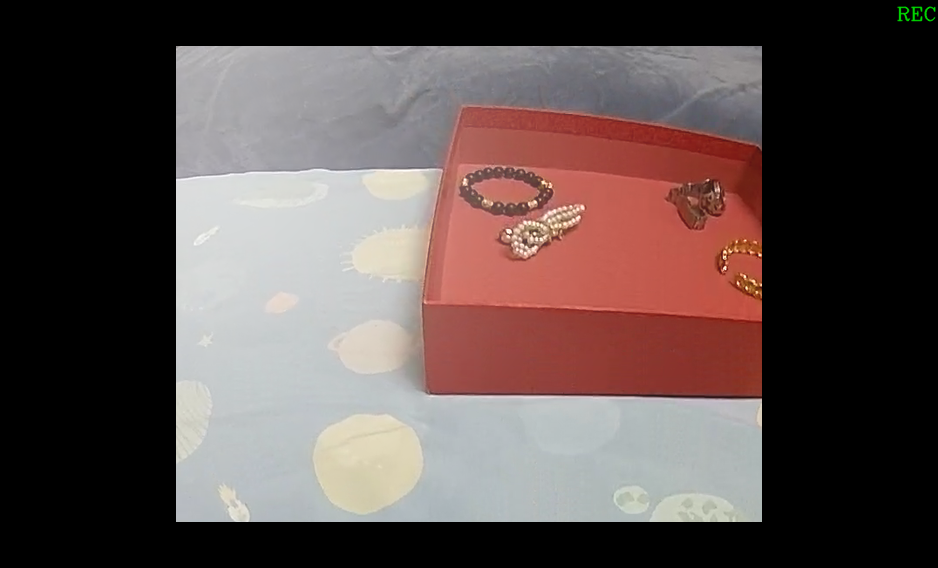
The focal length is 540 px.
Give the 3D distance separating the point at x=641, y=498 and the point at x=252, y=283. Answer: 23.6 centimetres.
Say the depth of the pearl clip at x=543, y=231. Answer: 32.2 centimetres.
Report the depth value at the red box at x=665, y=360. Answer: 21.6 centimetres.
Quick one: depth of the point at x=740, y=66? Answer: 84.7 centimetres.
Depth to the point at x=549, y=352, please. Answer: 21.5 centimetres.
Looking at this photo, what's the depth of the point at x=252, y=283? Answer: 29.6 centimetres.
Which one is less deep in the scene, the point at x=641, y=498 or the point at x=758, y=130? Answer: The point at x=641, y=498.
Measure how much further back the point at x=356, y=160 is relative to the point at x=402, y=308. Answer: 55.5 centimetres.
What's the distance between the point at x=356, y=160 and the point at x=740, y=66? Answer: 67.3 centimetres.
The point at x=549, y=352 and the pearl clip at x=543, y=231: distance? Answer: 12.3 centimetres.
